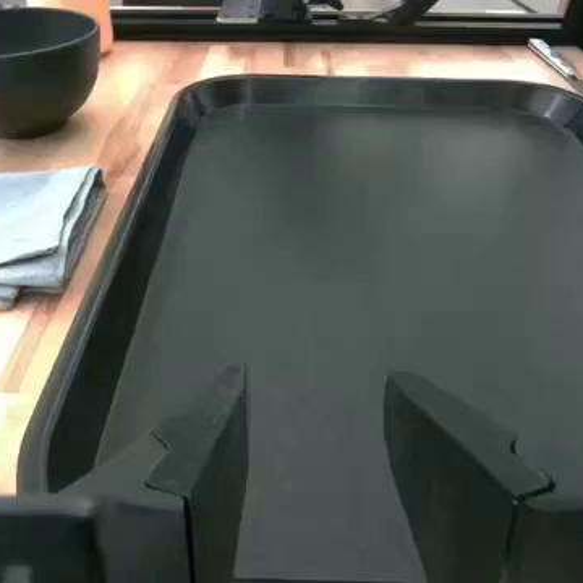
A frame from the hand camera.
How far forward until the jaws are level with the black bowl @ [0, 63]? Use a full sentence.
To be level with the black bowl @ [0, 63], the gripper must still advance 0.369 m.
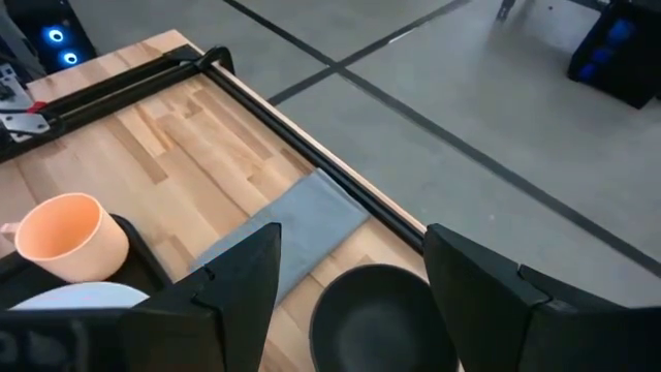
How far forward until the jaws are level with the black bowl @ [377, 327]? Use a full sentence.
To be level with the black bowl @ [377, 327], the gripper must still advance 0.210 m.
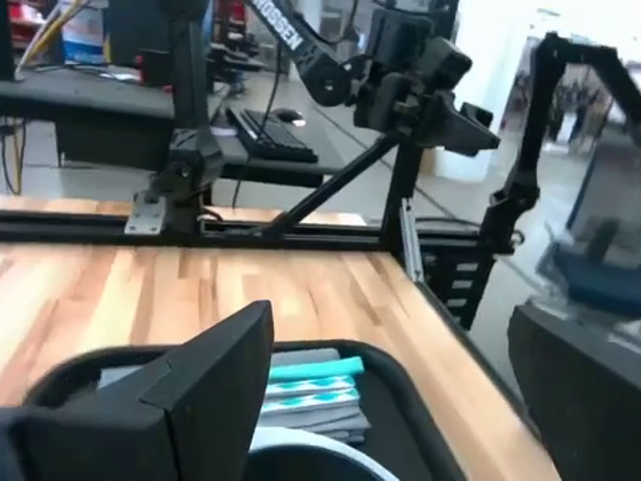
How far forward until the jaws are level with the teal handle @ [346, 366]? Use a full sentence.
To be level with the teal handle @ [346, 366], the gripper must still advance 0.289 m.
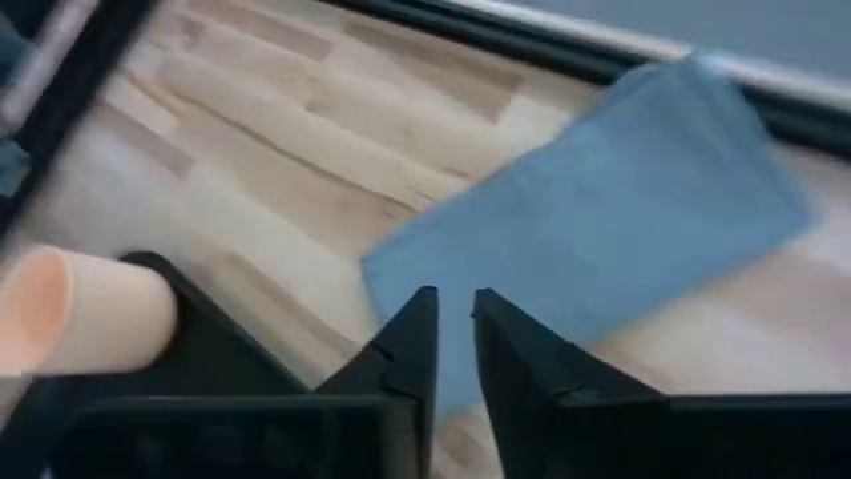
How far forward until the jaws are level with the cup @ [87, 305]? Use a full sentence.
To be level with the cup @ [87, 305], the gripper must still advance 0.150 m.
